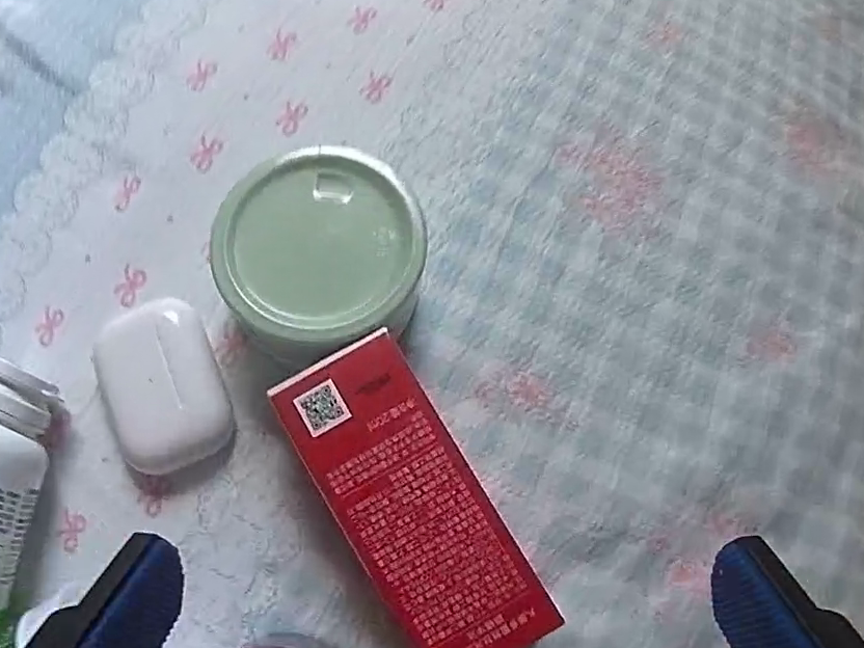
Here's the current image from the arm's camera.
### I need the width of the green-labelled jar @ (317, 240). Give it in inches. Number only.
2.7

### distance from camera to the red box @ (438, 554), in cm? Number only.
17.5

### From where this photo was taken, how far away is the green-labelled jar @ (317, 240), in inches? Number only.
7.6

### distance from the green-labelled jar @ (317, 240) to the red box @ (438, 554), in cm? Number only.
10.1

